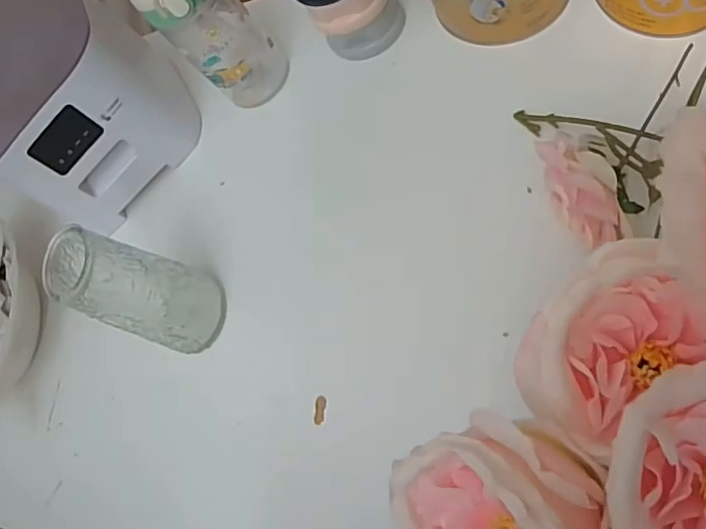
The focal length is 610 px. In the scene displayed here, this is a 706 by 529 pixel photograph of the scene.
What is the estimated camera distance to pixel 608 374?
0.185 meters

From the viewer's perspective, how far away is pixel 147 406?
0.537 m

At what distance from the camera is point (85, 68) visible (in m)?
0.468

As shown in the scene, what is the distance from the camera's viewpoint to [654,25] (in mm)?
416

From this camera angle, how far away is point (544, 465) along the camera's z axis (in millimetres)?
158

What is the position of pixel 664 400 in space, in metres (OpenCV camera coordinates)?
(0.078, 0.036, 0.139)

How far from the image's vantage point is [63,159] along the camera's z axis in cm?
51.2

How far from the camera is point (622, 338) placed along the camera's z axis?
195mm

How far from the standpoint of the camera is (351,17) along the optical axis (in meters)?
0.490

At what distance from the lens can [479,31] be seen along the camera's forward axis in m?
0.480
